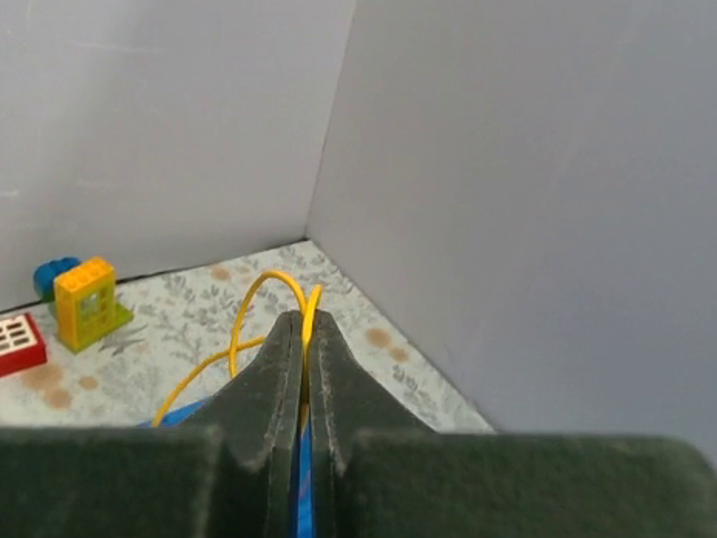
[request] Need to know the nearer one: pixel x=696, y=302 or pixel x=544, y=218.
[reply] Pixel x=696, y=302
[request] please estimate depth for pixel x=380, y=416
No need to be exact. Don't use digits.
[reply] Eighty-four millimetres
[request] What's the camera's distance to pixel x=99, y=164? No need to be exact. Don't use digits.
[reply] Seven hundred seventy-six millimetres
